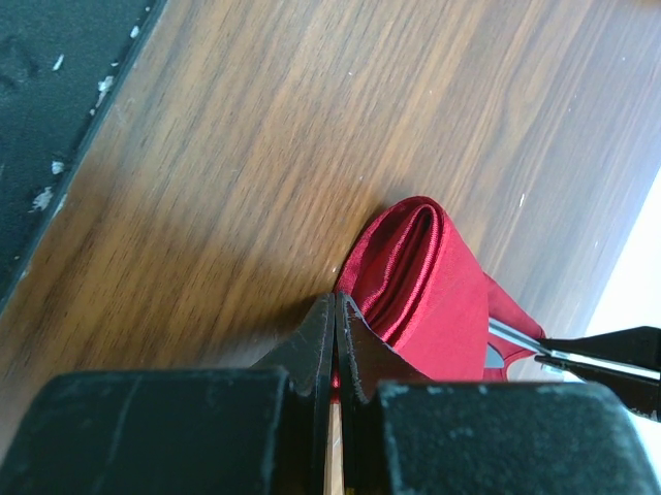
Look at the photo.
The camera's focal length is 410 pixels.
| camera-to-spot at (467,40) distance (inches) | 6.5 |
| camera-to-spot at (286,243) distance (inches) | 5.1 |
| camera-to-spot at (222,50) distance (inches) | 3.8 |
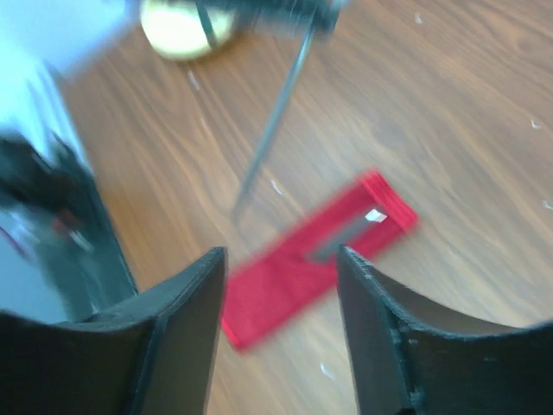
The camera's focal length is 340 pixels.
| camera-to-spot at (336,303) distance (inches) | 14.2 |
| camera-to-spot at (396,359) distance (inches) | 2.7 |
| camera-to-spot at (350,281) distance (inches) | 4.5 |
